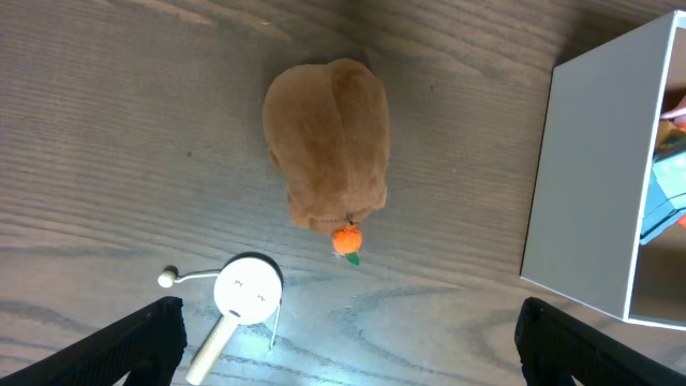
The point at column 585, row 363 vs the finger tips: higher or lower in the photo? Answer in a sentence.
In the photo, the point at column 585, row 363 appears lower than the finger tips.
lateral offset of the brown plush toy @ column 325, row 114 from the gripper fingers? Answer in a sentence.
I'd say 1 centimeter to the left.
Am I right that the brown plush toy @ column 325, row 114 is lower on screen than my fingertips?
No.
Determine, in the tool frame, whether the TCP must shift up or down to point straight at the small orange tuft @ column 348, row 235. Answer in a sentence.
Go down.
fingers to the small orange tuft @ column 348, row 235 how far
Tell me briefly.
Something like 14 centimeters.
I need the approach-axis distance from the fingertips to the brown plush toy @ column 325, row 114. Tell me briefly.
13 centimeters more.
